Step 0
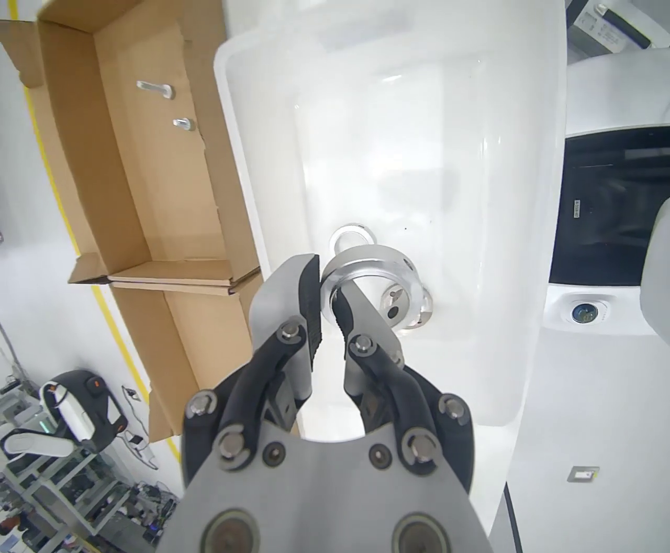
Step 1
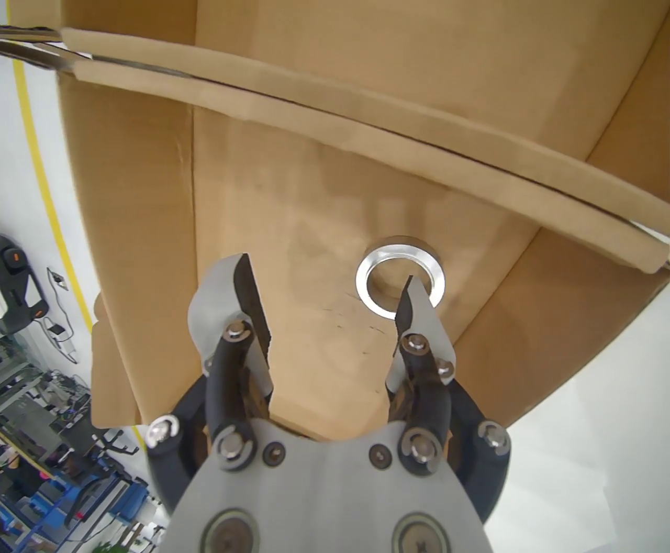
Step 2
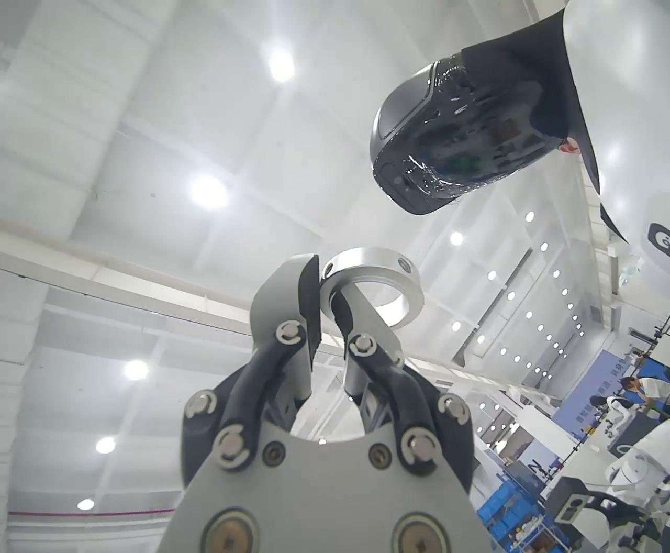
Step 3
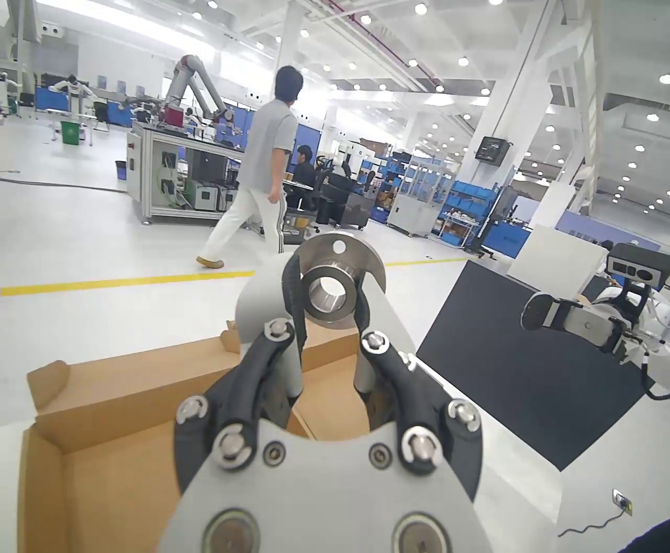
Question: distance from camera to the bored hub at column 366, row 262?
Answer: Approx. 13.2 cm.

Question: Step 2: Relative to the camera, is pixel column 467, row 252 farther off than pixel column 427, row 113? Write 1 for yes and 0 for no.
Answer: 1

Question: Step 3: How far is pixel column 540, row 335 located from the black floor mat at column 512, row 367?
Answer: Approx. 17.7 cm.

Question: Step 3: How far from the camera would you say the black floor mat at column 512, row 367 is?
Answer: Approx. 100.4 cm.

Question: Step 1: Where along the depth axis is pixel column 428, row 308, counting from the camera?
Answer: Approx. 10.5 cm.

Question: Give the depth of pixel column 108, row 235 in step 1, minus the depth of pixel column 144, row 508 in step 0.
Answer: -272.5 cm.

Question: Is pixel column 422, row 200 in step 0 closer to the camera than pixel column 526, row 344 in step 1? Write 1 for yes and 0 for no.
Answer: 0

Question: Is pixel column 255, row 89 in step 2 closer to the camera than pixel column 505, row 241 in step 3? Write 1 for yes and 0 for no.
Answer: 1

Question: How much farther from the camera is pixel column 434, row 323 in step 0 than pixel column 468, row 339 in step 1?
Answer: 12.6 cm.

